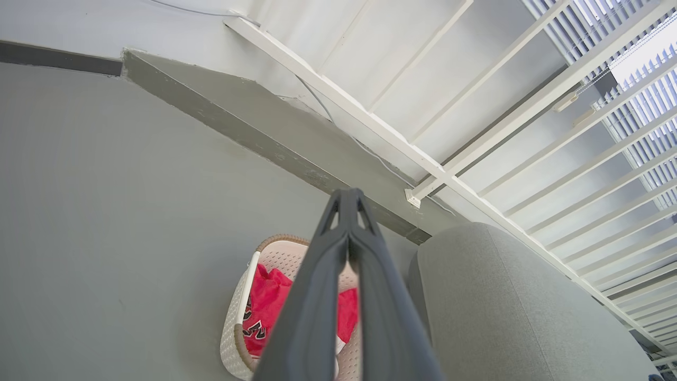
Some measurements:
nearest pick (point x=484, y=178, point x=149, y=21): point x=149, y=21
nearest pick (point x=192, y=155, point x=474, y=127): point x=192, y=155
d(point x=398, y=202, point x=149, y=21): 89.2 centimeters
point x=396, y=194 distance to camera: 101.1 centimeters
